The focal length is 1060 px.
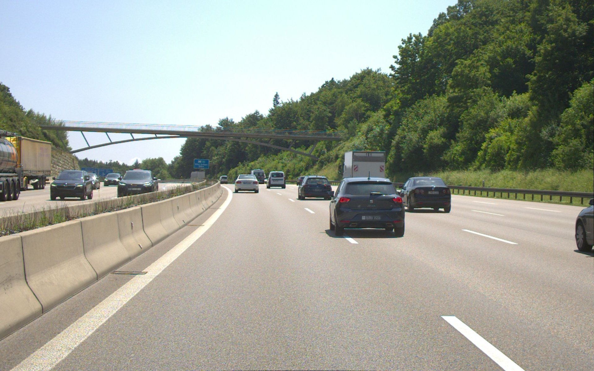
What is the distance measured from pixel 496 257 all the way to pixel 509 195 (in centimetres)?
6080

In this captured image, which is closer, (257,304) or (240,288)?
(257,304)

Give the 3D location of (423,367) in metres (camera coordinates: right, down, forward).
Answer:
(1.01, 1.45, 8.36)

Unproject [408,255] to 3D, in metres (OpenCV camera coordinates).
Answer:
(2.13, 1.38, 19.93)

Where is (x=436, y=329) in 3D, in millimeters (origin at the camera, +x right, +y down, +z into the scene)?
(1391, 1447, 10432)

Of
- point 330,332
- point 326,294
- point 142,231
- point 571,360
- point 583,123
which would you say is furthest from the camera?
point 583,123

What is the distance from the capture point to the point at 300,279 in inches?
600

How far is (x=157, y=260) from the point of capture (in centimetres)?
1803

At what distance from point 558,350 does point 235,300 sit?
14.3ft

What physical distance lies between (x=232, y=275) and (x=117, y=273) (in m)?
1.68

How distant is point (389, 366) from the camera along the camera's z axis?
27.4 feet

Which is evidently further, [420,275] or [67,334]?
[420,275]

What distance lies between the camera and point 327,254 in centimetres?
2010

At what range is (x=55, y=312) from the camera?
1120cm

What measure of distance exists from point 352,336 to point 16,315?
3130 mm

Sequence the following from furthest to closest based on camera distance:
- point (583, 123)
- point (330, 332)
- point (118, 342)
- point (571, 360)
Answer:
point (583, 123) → point (330, 332) → point (118, 342) → point (571, 360)

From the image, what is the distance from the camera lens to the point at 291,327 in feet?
34.2

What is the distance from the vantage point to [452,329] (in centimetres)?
1046

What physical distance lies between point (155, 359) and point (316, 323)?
2583 millimetres

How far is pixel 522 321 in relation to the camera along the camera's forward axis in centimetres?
1097

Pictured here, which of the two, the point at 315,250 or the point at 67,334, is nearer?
the point at 67,334

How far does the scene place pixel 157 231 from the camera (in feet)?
72.7

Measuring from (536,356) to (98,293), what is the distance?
613 centimetres
